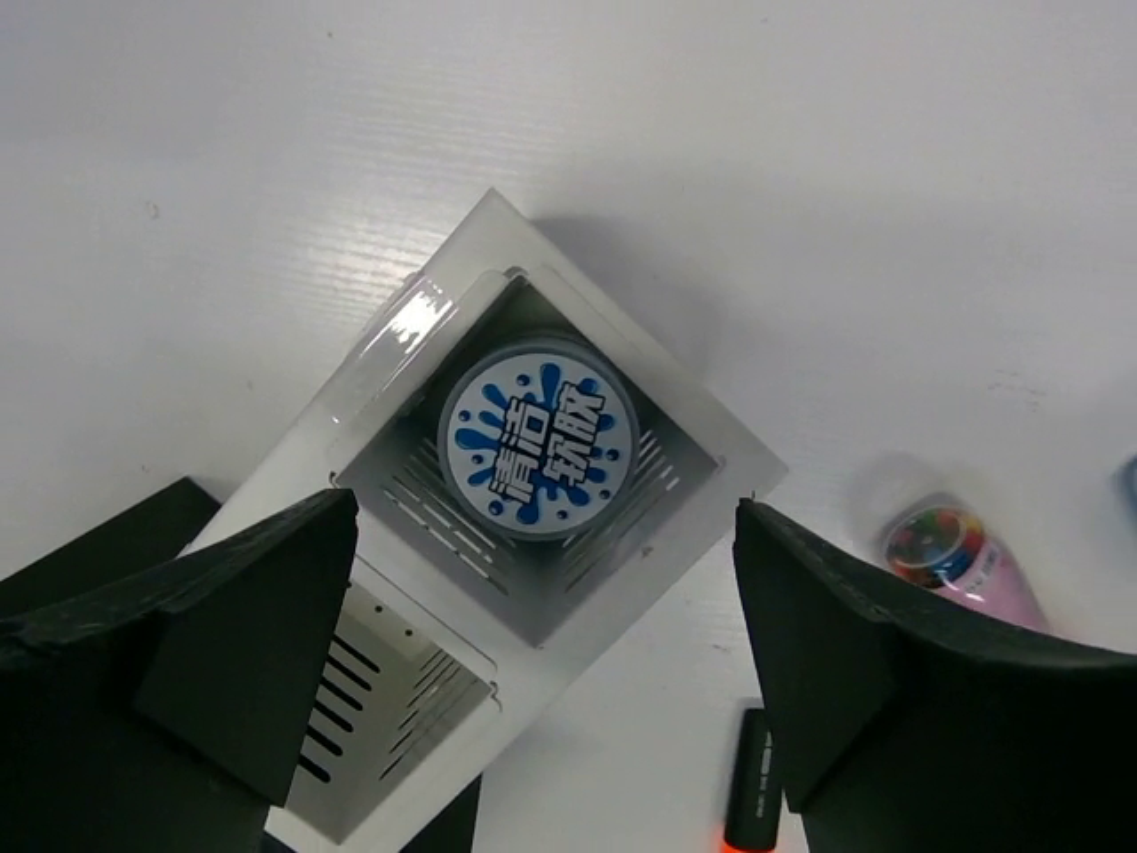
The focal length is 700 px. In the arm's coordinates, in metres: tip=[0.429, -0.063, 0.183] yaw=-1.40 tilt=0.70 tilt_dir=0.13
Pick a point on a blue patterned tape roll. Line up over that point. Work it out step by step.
Blue patterned tape roll: pixel (539, 438)
Where the gripper would land: (541, 444)
Error right in the image ≈ -0.001 m
Error up in the image ≈ 0.001 m
Image right, in the arm's axes = (cos(yaw), sin(yaw)) = (cos(-1.40), sin(-1.40)) = (0.170, -0.985)
Image up, in the arm's axes = (-sin(yaw), cos(yaw)) = (0.985, 0.170)
Move = error right × image right + error up × image up = -0.001 × (0.170, -0.985) + 0.001 × (0.985, 0.170) = (0.001, 0.001) m
Target = tip + move = (0.429, -0.063) + (0.001, 0.001) = (0.430, -0.062) m
Distance to move = √(0.001² + 0.001²) = 0.001 m
Lined up before the move (within 0.02 m)? 0.001 < 0.02, so yes
